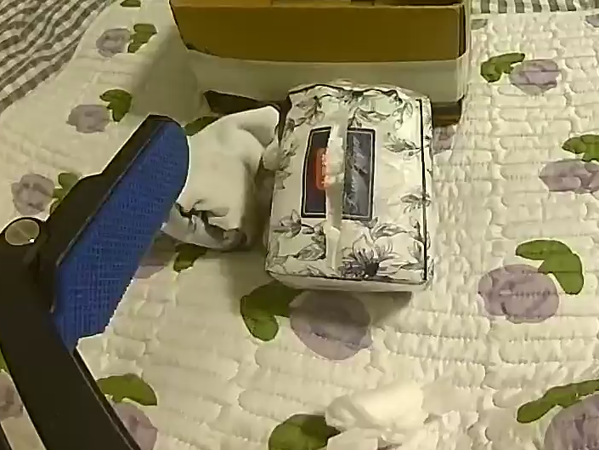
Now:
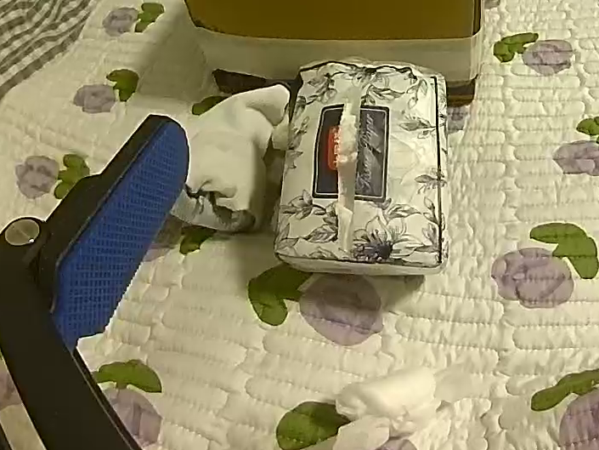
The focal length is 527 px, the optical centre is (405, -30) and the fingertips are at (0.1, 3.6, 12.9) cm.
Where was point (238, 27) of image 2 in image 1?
[228, 50]
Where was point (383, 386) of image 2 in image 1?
[371, 399]
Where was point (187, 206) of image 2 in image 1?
[180, 224]
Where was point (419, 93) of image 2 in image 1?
[404, 116]
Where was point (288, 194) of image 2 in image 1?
[277, 213]
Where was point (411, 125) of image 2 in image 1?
[397, 147]
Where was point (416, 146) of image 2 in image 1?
[402, 167]
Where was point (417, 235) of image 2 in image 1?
[403, 253]
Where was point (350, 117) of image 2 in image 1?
[337, 140]
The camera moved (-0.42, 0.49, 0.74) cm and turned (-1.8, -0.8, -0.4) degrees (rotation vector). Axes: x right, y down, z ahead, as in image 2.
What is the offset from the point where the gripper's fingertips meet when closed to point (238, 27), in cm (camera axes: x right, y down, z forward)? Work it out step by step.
In image 1: (228, 50)
Lens distortion: small
Corrected for the turn = (228, 50) rotated by (1.8, 0.8, 0.4) degrees = (236, 32)
Parallax in y = 32 - 27 = 5 px, too small to triangulate
Depth by eye ~ 36.9 cm
Right of the camera ~ -12.2 cm
Down from the camera ~ 4.2 cm
From the fingertips = (right, down, depth) - fingertips = (-12.2, 4.2, 36.9) - (0.1, 3.6, 12.9) = (-12.3, 0.6, 24.0) cm
Between the fingers? no
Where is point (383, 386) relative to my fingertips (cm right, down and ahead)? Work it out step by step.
In image 1: (371, 399)
Lens distortion: too large to triangulate
Depth by eye ~ 17.0 cm
Right of the camera ~ -0.9 cm
Down from the camera ~ 17.5 cm
From the fingertips = (right, down, depth) - fingertips = (-0.9, 17.5, 17.0) - (0.1, 3.6, 12.9) = (-1.0, 13.9, 4.1) cm
Between the fingers? no
